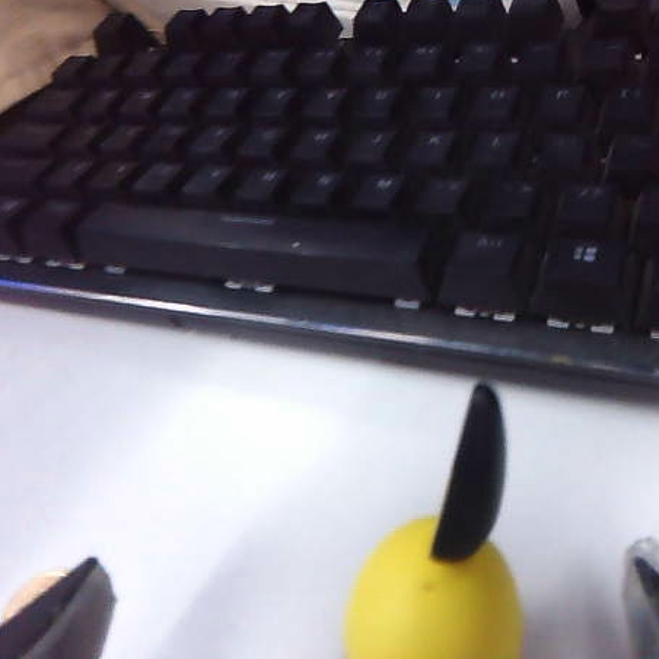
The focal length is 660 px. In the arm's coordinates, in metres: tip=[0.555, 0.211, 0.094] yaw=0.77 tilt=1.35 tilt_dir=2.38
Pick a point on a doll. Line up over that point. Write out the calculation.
Doll: pixel (433, 594)
Going straight down, the gripper lands at: (377, 588)
Error right in the picture ≈ 0.009 m
Error up in the picture ≈ -0.001 m
Picture right, in the arm's axes = (cos(yaw), sin(yaw)) = (cos(0.77), sin(0.77)) = (0.718, 0.696)
Picture up, in the arm's axes = (-sin(yaw), cos(yaw)) = (-0.696, 0.718)
Move = error right * picture right + error up * picture up = 0.009 * (0.718, 0.696) + (-0.001) * (-0.696, 0.718) = (0.007, 0.006) m
New position = tip + move = (0.555, 0.211) + (0.007, 0.006) = (0.562, 0.217) m
Length of the move = sqrt(0.007^2 + 0.006^2) = 0.009 m
Lined up to begin with (within 0.02 m)? 0.009 < 0.02, so yes
